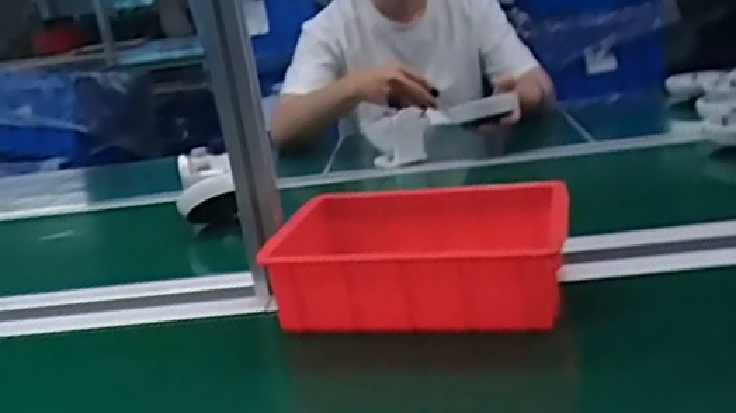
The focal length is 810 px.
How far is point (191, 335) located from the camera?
0.881 m

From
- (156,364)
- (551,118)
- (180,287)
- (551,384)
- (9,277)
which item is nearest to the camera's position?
(551,384)

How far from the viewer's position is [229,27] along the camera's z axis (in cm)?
82.2

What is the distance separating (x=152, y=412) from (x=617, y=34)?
6.096 feet

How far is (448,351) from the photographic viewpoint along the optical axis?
77.6 centimetres

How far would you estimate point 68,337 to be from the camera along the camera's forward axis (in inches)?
32.19

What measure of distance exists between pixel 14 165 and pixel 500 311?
237.9 cm

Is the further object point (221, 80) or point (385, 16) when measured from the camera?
point (385, 16)

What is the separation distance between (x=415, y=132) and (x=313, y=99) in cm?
24.8

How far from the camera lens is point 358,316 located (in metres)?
0.763

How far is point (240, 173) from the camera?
863 millimetres

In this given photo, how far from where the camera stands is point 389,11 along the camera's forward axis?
1606 mm

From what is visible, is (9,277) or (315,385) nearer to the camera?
(315,385)

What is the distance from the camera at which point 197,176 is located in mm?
1209

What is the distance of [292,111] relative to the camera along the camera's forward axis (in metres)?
1.494

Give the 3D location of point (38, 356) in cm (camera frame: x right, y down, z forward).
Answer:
(-32.9, 15.0, 80.5)

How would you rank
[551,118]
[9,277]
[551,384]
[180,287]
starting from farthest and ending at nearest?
1. [9,277]
2. [551,118]
3. [180,287]
4. [551,384]

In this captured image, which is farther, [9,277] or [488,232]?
[9,277]

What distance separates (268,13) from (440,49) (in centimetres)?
83.5

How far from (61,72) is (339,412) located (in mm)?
2048

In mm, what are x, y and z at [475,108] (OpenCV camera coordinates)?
(179, -162, 1344)

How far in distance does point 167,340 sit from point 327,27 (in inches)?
36.57

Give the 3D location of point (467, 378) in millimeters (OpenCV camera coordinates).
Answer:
(96, 167, 783)
